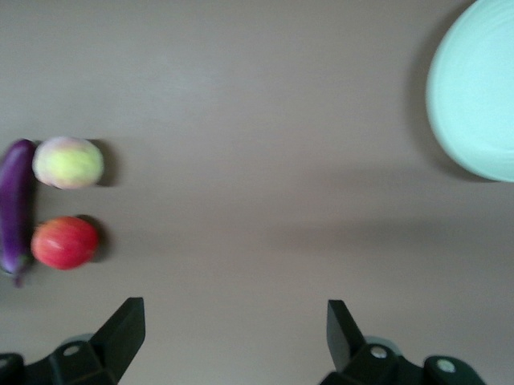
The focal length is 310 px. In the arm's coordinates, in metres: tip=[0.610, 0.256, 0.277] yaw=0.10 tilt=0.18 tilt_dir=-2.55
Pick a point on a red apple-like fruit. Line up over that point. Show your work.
Red apple-like fruit: pixel (65, 241)
Going straight down, the gripper lands at: (280, 196)
Offset right in the picture ≈ -0.291 m
Offset up in the picture ≈ -0.053 m
Picture right, in the arm's axes = (cos(yaw), sin(yaw)) = (cos(0.10), sin(0.10)) = (0.995, 0.100)
Picture up, in the arm's axes = (-sin(yaw), cos(yaw)) = (-0.100, 0.995)
Move = offset right * picture right + offset up * picture up = -0.291 * (0.995, 0.100) + (-0.053) * (-0.100, 0.995) = (-0.284, -0.082) m
New position = tip + move = (0.610, 0.256) + (-0.284, -0.082) = (0.326, 0.174) m
Distance to move = sqrt((-0.284)^2 + (-0.082)^2) = 0.296 m
Lined up already (within 0.02 m)? 0.296 >= 0.02, so no
